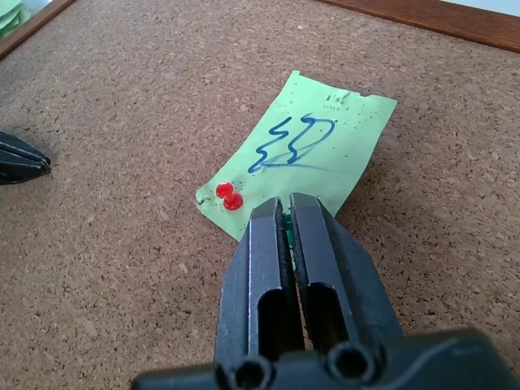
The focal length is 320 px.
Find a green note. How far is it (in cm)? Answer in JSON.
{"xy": [311, 145], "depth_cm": 12.1}
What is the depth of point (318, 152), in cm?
11.9
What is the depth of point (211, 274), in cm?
11.8
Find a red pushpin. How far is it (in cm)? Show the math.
Position in the image: (233, 201)
Endpoints: (219, 184), (238, 207)
Apparent size = √((238 − 219)² + (207 − 184)²) = 30 px
Actual size ≈ 1.2 cm
Distance = focal length × actual size ÷ apparent size = 320 × 1.2 ÷ 30 = 12.8 cm
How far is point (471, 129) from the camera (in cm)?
12.1
